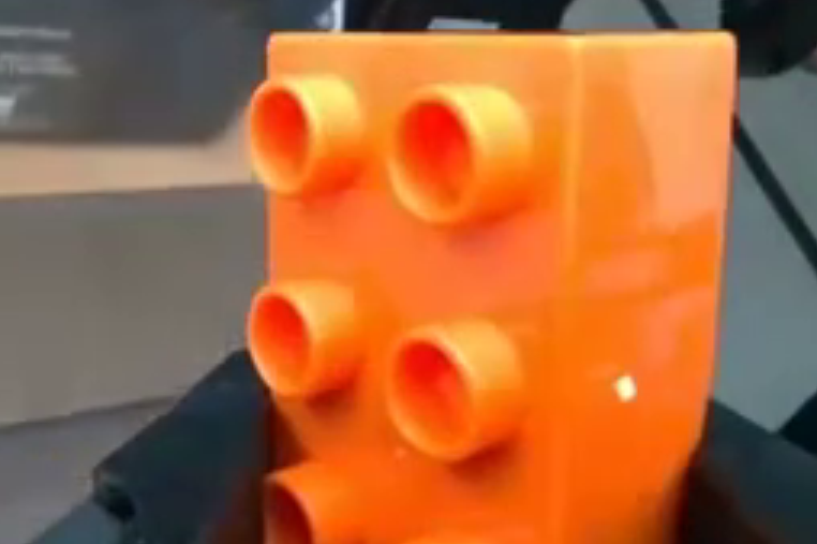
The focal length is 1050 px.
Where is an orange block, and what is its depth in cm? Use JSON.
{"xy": [490, 168], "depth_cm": 7.3}
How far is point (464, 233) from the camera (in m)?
0.08
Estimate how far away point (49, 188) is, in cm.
29.1
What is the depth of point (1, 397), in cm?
25.0
